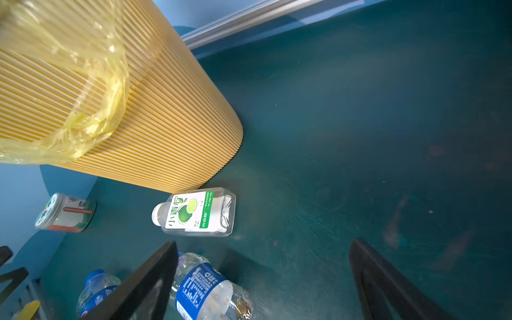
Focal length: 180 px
[request] Which horizontal direction in the image must a gripper holding the blue cap seen at x=88, y=280 go to deliver it to the blue label seen at x=203, y=278, left or right?
[reply] right
[request] In a camera coordinate system whose z axis points into the scene, would the blue cap seen at x=88, y=280 sit at a lower z than the blue label seen at x=203, y=278?
[reply] no
[request] Would the lens need a shorter focus distance for the blue label seen at x=203, y=278 than for the blue cap seen at x=88, y=280?
[reply] yes
[request] After a vertical flip of this frame, where would the blue cap seen at x=88, y=280 appear: right or left?
[reply] left
